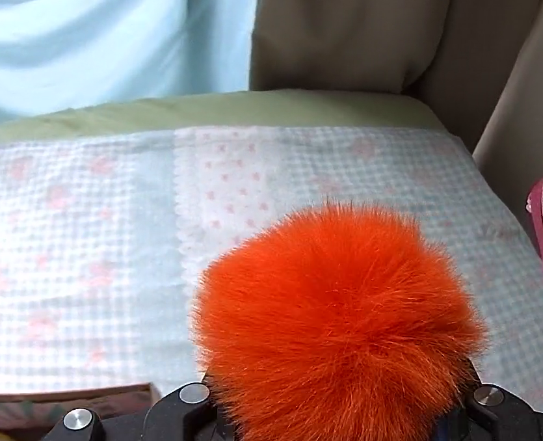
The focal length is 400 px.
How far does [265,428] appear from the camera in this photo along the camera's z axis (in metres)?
0.070

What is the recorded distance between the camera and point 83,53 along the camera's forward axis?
83.1 cm

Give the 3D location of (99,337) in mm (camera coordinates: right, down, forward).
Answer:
(-211, 138, 436)

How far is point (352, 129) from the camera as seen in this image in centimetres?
70.4

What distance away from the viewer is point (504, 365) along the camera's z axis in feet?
1.400

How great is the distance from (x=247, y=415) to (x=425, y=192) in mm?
612

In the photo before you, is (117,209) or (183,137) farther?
(183,137)

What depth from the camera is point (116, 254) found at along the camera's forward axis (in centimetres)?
51.0

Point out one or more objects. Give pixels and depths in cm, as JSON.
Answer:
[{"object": "orange pompom", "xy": [339, 341], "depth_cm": 7.1}, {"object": "bedspread", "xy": [82, 244], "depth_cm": 51.6}]

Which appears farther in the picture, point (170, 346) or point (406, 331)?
point (170, 346)

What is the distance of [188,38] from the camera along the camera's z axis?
0.879 meters

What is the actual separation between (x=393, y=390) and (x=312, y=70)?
79.0cm

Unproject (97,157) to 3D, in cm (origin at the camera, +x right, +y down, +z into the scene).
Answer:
(-29.3, -10.2, 61.6)

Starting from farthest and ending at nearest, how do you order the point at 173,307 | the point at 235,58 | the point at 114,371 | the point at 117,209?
the point at 235,58, the point at 117,209, the point at 173,307, the point at 114,371

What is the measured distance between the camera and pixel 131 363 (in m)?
0.422

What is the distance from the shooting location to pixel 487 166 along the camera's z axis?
0.873 metres

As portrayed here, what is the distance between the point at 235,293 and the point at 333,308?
0.78 inches
